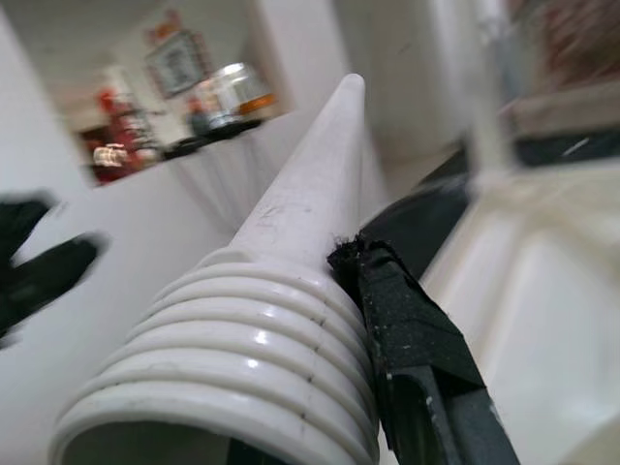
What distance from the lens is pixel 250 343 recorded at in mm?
63

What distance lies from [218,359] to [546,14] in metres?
1.08

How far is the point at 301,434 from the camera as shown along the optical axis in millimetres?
58

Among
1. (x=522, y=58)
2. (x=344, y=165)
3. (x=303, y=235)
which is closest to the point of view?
(x=303, y=235)

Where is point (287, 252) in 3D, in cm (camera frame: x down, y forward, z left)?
(0.6, 8.9, 0.5)

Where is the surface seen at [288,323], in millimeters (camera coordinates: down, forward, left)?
(16, 66, 4)

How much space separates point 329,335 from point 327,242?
0.109 ft

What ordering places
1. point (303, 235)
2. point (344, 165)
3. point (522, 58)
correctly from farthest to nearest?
1. point (522, 58)
2. point (344, 165)
3. point (303, 235)

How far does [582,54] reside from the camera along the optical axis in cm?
85.0

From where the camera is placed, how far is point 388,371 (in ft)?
0.20

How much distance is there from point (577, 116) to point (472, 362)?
3.373 ft

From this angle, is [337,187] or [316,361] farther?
[337,187]

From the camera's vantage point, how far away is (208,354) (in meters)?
0.06

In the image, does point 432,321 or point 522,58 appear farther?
point 522,58

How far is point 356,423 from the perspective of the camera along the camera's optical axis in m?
0.06

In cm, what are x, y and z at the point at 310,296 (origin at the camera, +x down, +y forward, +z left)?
(1.3, 7.2, 0.0)

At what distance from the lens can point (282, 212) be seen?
107 millimetres

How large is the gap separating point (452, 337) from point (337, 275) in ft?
0.09

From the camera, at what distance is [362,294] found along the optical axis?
2.98 inches

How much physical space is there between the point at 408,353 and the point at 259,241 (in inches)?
1.77

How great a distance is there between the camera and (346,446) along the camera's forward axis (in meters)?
0.06

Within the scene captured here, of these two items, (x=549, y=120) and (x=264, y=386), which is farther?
(x=549, y=120)
